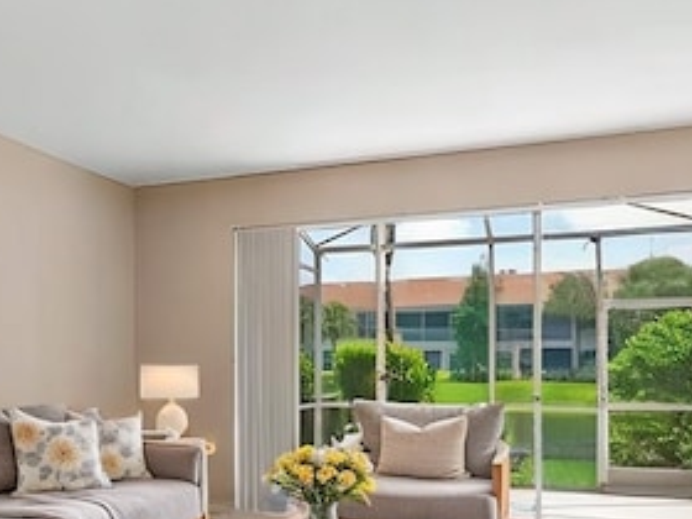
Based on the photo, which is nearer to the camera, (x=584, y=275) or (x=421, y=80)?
(x=421, y=80)

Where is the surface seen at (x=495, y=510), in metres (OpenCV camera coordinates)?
(0.74, 1.27, 4.06)

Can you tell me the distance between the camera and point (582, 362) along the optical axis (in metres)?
6.70

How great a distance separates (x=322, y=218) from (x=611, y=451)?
3.40 m

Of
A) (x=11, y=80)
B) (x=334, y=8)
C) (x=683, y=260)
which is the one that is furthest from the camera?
(x=683, y=260)

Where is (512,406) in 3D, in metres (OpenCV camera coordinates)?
(1.23, 1.12, 6.14)

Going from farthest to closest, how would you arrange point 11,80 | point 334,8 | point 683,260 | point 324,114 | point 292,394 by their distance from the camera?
point 683,260 > point 292,394 > point 324,114 > point 11,80 > point 334,8

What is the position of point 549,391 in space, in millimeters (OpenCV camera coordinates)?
(1462, 980, 6011)

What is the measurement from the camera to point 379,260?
632 centimetres

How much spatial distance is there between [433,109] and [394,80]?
1.88ft

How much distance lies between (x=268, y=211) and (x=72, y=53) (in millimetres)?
2570

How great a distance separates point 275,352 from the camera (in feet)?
19.4

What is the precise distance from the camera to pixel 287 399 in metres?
5.87

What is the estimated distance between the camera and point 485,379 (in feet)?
21.6

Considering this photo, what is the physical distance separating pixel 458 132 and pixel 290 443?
98.9 inches

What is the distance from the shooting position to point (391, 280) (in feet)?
21.2

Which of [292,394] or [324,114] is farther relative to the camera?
[292,394]

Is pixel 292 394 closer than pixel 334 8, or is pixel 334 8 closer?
pixel 334 8

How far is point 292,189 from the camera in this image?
19.5 ft

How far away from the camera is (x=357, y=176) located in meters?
5.81

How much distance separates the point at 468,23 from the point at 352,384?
3525 mm

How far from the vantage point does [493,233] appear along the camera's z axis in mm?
6653

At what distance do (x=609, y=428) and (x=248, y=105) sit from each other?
4525 mm
